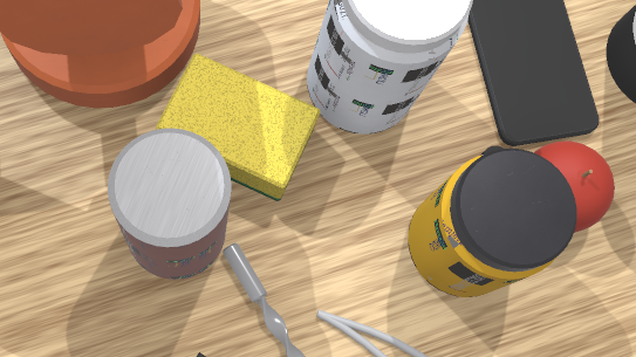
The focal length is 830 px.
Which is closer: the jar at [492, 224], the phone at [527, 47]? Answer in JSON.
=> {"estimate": "jar"}
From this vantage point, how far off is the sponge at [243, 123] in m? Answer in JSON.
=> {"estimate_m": 0.537}
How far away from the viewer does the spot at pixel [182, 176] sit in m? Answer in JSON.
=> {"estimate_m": 0.437}
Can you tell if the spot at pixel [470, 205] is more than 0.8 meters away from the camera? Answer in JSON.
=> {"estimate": false}
